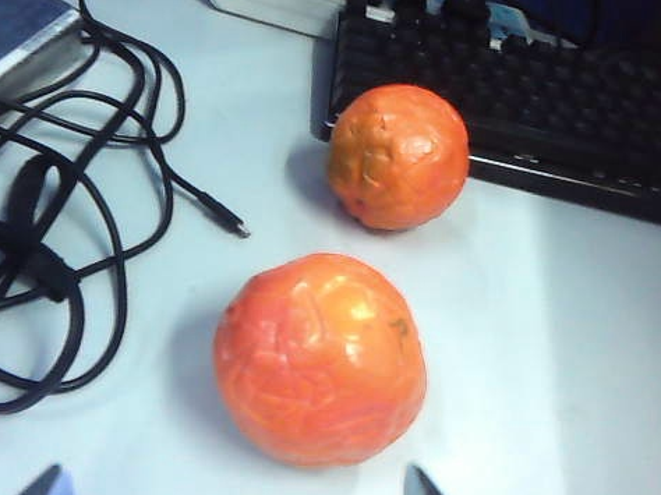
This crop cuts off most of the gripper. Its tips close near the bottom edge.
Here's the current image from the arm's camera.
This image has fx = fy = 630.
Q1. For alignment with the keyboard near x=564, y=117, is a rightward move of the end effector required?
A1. yes

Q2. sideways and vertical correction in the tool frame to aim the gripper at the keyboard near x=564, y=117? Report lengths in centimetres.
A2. right 18.2 / down 6.3

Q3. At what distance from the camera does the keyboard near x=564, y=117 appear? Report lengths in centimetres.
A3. 41.7

